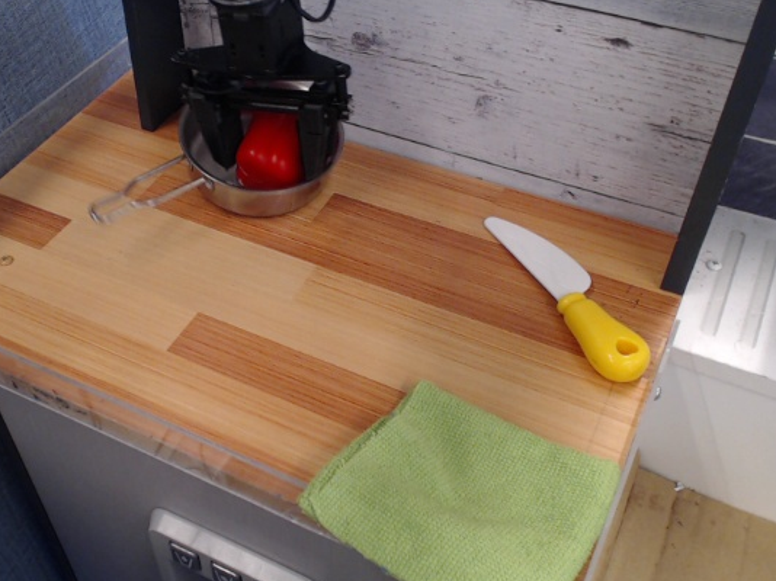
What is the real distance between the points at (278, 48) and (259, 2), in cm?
3.4
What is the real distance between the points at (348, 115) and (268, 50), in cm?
5.7
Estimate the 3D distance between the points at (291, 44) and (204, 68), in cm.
5.0
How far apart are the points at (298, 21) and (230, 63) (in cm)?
4.6
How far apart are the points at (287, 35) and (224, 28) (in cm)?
3.5
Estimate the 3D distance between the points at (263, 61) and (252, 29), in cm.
1.8
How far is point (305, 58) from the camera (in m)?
0.48
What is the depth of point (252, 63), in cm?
46.9
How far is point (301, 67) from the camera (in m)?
0.47
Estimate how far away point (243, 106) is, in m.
0.50
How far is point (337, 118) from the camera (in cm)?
48.2
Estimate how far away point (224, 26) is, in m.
0.46
